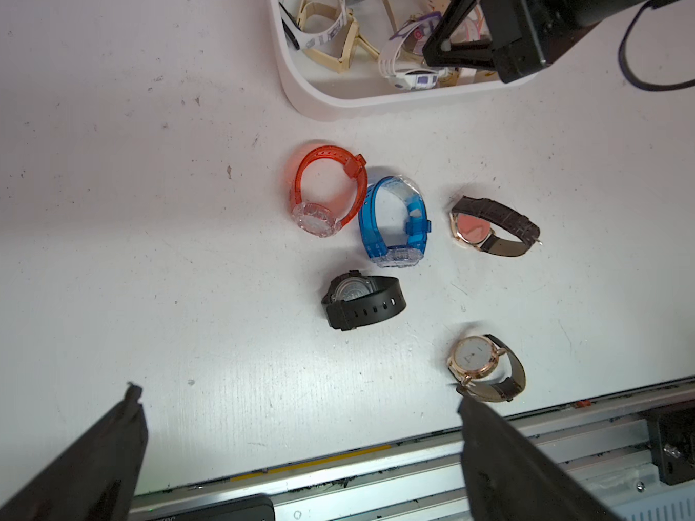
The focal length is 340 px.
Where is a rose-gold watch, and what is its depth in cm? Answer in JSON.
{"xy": [486, 367], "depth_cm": 29.3}
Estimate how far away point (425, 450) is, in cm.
31.5
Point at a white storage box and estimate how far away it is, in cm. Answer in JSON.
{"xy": [336, 103], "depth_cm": 25.8}
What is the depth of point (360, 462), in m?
0.303
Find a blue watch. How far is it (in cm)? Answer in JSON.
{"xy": [392, 217], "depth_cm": 32.6}
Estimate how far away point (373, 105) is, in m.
0.267
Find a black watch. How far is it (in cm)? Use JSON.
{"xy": [363, 297], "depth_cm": 25.5}
